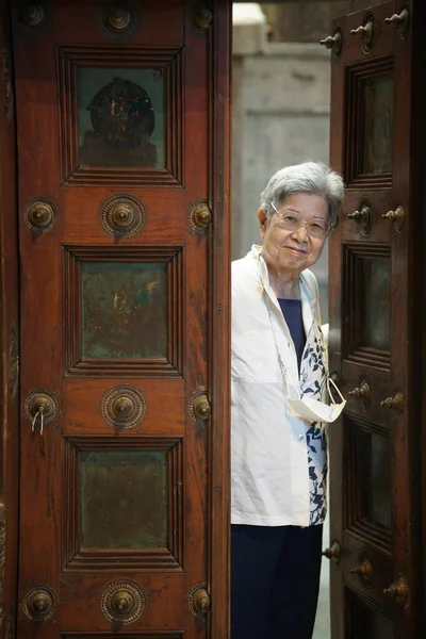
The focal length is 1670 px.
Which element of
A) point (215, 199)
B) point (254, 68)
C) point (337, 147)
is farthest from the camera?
point (254, 68)

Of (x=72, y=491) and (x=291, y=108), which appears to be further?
(x=291, y=108)

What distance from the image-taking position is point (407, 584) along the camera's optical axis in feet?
16.1

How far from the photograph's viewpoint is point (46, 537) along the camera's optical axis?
458 cm

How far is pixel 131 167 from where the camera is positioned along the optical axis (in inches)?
176

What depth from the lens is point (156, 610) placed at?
4655mm

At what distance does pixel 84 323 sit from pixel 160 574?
2.41ft

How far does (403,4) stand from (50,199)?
1272mm

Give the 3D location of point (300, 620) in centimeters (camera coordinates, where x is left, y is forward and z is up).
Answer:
(-28, 526, -95)

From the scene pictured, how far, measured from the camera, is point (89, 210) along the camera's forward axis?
14.6 ft

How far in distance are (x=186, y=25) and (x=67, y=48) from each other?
32 cm

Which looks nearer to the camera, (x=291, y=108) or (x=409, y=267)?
(x=409, y=267)

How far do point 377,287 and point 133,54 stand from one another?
132cm

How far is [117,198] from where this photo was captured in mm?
4461

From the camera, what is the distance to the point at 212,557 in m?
4.63

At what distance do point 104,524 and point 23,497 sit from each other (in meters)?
0.24

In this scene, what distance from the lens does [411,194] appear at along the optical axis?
4828mm

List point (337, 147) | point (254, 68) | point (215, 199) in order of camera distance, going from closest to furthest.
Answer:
point (215, 199) < point (337, 147) < point (254, 68)

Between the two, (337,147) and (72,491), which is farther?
(337,147)

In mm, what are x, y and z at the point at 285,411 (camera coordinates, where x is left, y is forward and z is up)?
(-219, 5007, -276)

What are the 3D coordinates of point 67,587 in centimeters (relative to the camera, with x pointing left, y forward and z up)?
(40, 462, -74)

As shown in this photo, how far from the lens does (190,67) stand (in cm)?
441

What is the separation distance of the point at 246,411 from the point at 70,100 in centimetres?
113
